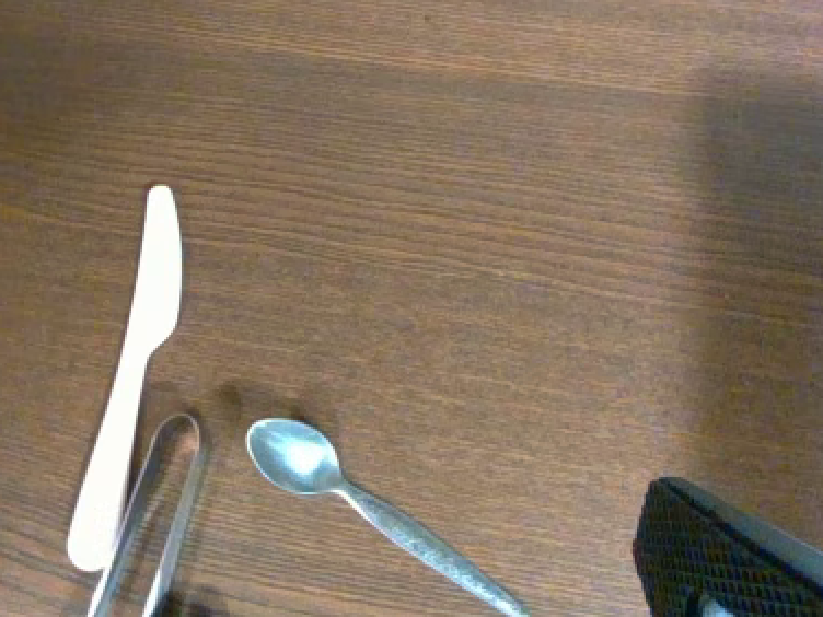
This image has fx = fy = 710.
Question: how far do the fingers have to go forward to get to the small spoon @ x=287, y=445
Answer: 17.1 centimetres

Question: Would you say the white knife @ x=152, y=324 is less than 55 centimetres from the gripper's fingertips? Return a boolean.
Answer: true

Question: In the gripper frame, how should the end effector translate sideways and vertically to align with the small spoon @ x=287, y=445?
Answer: left by 0.8 centimetres / down by 13.1 centimetres

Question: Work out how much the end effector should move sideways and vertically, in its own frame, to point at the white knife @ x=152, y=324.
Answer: left by 7.3 centimetres / down by 9.9 centimetres

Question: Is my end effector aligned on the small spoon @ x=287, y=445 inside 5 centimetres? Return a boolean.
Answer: false

